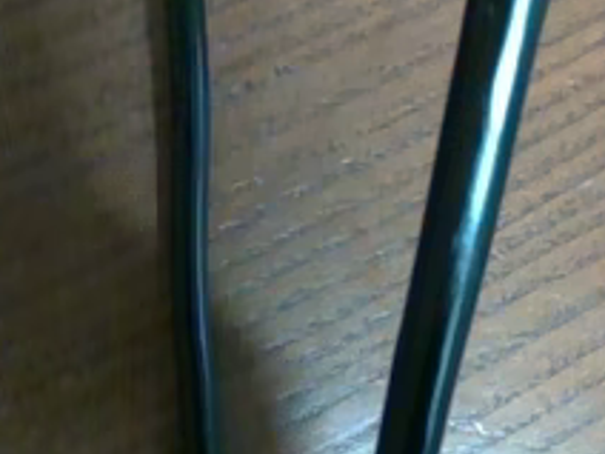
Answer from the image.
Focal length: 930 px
Prompt: In this picture, how far from the camera is the surface at x=266, y=295?
(A) 0.229m (B) 0.058m (C) 0.454m (D) 0.115m
Response: D

Prompt: From this vantage point, how far off is the surface at x=261, y=432?
(A) 0.115m (B) 0.219m
Response: A

Prompt: Estimate the camera's range to the surface at x=121, y=61.
(A) 0.011m (B) 0.023m (C) 0.111m (D) 0.051m
Response: C

Prompt: Tell me the distance from the viewpoint to the surface at x=569, y=175.
(A) 0.191m (B) 0.293m (C) 0.125m
Response: C

Prompt: Estimate the distance between the camera and the surface at x=215, y=332.
(A) 0.077m (B) 0.114m
Response: B

Prompt: is the surface at x=44, y=32 further away than 0.2m from cam
(A) Yes (B) No
Response: B

Prompt: Find the distance between the surface at x=189, y=392 and the camera.
(A) 0.111m (B) 0.188m (C) 0.319m (D) 0.539m
Response: A

